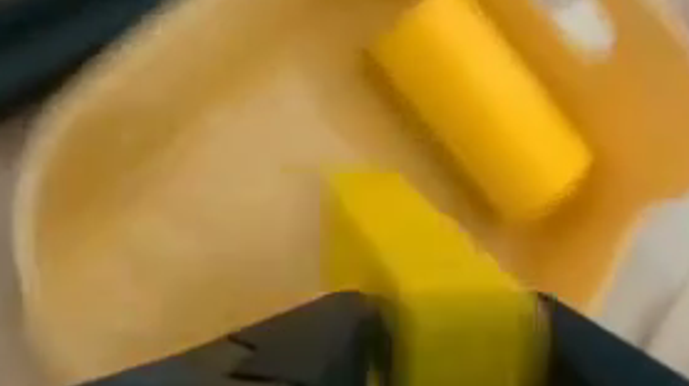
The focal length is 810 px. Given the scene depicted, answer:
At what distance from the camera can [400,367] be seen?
0.094m

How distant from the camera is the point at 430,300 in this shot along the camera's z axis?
9.0 cm

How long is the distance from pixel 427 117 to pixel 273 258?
0.055 m

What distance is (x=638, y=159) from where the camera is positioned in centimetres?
20.1

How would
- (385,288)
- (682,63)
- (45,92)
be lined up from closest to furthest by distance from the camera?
(385,288) → (45,92) → (682,63)

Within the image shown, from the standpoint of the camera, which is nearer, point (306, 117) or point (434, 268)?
point (434, 268)

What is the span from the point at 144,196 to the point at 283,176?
3.5 cm

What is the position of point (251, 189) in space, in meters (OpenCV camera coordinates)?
(-0.021, -0.001, 0.185)

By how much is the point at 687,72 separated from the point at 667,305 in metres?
0.087

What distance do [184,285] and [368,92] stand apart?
0.073m

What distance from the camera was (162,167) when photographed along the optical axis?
0.570 feet

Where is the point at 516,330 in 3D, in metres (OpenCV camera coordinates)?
(0.020, 0.016, 0.091)

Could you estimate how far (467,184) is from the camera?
0.702ft

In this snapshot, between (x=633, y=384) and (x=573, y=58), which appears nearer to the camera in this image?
(x=633, y=384)

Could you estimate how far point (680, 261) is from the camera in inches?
10.18

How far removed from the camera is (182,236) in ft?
0.567

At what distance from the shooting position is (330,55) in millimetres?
207

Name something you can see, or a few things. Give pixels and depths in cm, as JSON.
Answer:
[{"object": "yellow bar", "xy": [415, 246], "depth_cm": 11.1}]
